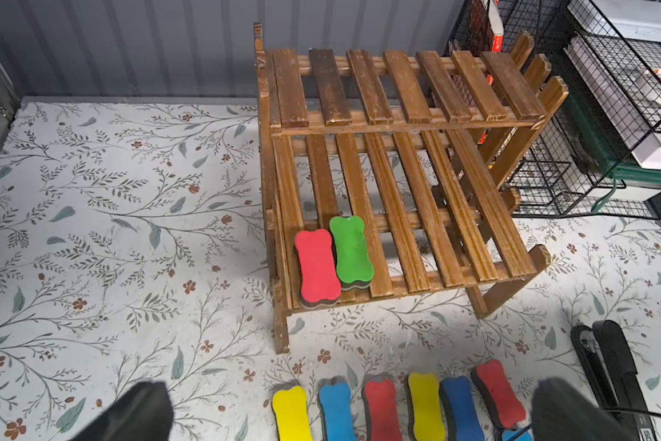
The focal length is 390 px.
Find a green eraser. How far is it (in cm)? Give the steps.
Pixel: (350, 249)
Endpoints: (346, 216), (357, 284)
Size in pixels = √((357 - 346)² + (284 - 216)²) = 69 px
Physical size ≈ 6.8 cm
Depth = focal length · physical size / size in pixels = 390 · 6.8 / 69 = 38.4 cm
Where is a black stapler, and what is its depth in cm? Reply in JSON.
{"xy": [617, 385], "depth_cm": 48.6}
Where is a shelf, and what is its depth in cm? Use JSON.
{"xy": [407, 171], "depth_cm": 48.5}
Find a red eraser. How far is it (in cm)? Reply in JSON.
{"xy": [317, 264], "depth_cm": 37.2}
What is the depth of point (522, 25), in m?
0.73
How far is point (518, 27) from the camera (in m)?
0.73
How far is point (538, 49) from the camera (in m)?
0.76
